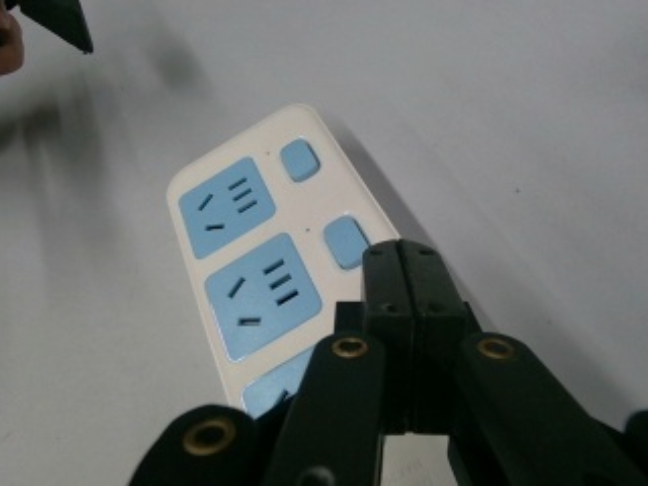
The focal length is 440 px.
Q: Distance, pixel (468, 39) to the strip at pixel (237, 274)?
[1] 329 millimeters
[2] 157 millimeters
[3] 75 millimeters
[4] 35 millimeters
A: [2] 157 millimeters
Q: How far from the camera would you say the strip at pixel (237, 274) is?
[1] 107 millimeters
[2] 75 millimeters
[3] 152 millimeters
A: [3] 152 millimeters
Q: Give me the range from the camera to pixel (505, 124).
[1] 115 millimeters
[2] 178 millimeters
[3] 74 millimeters
[4] 48 millimeters
A: [2] 178 millimeters
Q: Find the distance between pixel (322, 55) and the camera.
[1] 237 millimeters
[2] 412 millimeters
A: [1] 237 millimeters
Q: Give me the depth of pixel (270, 280).
[1] 76 millimeters
[2] 146 millimeters
[3] 39 millimeters
A: [2] 146 millimeters
